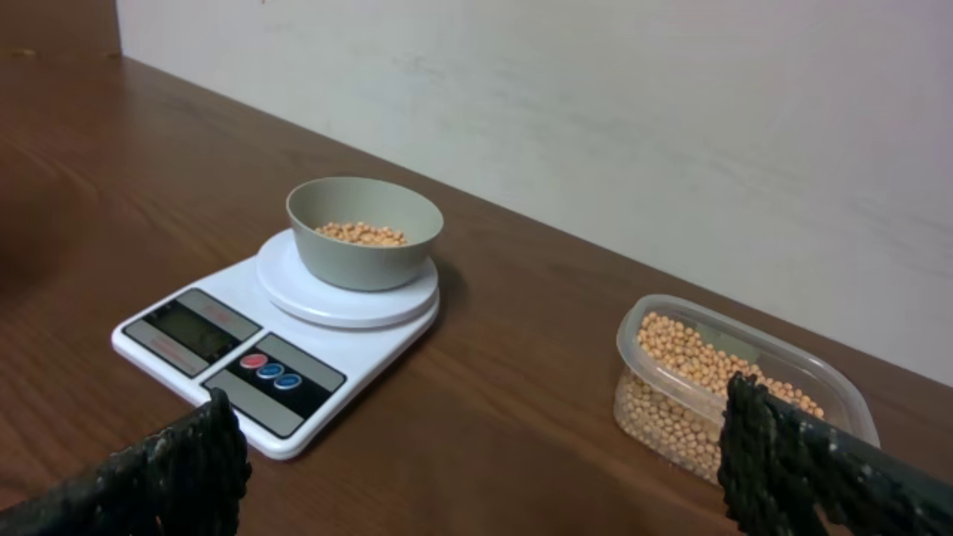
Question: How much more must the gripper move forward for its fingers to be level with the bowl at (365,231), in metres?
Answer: About 0.320 metres.

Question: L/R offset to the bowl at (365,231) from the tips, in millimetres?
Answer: 94 millimetres left.

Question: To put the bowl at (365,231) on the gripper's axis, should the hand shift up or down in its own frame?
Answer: Down.

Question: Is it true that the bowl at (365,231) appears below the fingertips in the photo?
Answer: No.

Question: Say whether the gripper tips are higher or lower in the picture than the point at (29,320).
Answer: Lower.

